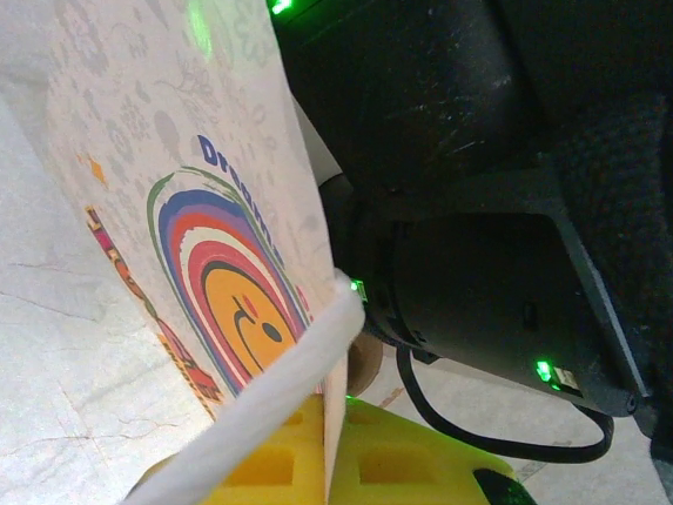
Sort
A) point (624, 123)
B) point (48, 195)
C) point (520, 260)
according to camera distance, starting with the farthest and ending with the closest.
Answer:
point (48, 195) > point (520, 260) > point (624, 123)

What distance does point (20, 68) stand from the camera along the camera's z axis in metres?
0.25

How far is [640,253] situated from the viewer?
63mm

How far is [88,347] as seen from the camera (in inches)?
10.43

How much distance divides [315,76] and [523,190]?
0.129ft

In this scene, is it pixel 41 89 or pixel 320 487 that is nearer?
pixel 320 487

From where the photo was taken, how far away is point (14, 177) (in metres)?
0.25

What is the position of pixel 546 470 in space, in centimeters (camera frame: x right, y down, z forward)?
(22.6, 23.5, 50.2)

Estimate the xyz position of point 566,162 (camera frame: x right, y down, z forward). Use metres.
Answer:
(0.032, -0.013, 0.065)

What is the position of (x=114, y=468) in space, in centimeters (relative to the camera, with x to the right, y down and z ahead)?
(-13.2, 12.8, 26.8)

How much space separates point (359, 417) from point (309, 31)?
6.5cm

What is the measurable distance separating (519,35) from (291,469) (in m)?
0.07

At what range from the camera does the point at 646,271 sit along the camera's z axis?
2.52 inches

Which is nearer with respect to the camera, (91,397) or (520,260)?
(520,260)

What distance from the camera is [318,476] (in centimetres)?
6.3

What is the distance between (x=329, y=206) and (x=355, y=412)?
8.3 centimetres

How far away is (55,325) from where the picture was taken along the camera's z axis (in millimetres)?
256

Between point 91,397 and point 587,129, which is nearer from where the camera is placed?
point 587,129

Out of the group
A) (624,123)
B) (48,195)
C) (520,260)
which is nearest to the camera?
(624,123)

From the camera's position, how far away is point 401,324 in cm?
12.9

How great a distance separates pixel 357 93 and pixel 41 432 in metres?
0.27

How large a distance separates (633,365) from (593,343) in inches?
0.47

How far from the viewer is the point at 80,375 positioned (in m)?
0.26
